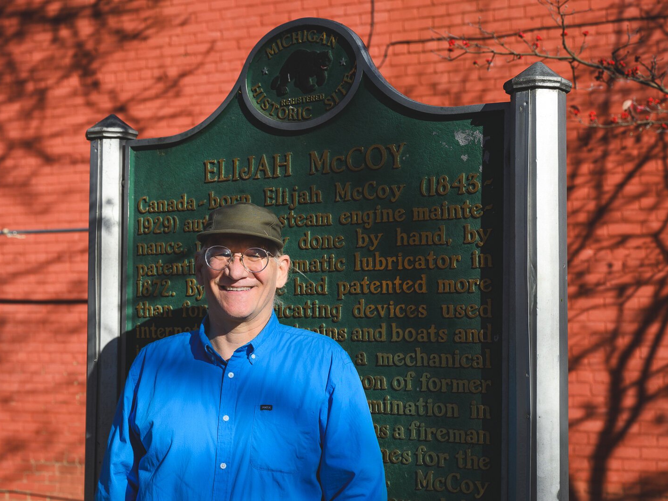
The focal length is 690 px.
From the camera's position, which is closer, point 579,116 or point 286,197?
point 286,197

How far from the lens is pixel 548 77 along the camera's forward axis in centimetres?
229

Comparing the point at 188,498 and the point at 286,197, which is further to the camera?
the point at 286,197

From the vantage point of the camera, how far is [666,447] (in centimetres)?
441

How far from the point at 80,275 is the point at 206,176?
313 centimetres

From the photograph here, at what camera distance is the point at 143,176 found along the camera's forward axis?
3.04 m

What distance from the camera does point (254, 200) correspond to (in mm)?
2805

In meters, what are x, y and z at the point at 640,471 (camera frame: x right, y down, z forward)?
(1.96, 1.41, 4.46)

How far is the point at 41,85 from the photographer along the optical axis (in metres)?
5.83

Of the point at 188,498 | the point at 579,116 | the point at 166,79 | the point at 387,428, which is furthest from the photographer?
the point at 166,79

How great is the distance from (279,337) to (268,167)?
83cm

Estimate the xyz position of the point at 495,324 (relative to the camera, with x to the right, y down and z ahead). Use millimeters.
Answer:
(546, 250, 2349)

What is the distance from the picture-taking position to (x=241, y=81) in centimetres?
284

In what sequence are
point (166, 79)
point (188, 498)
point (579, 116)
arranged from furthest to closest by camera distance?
point (166, 79), point (579, 116), point (188, 498)

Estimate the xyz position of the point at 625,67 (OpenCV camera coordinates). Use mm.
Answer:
(1893, -1187, 4530)

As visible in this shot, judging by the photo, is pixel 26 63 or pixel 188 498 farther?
pixel 26 63

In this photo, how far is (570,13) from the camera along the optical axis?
457 cm

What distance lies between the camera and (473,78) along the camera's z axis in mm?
4793

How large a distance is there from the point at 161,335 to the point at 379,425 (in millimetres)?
1023

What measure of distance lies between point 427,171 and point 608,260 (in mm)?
2517

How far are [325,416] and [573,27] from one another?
3.62 m

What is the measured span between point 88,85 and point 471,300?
442cm

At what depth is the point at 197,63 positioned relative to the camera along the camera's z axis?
5402 mm
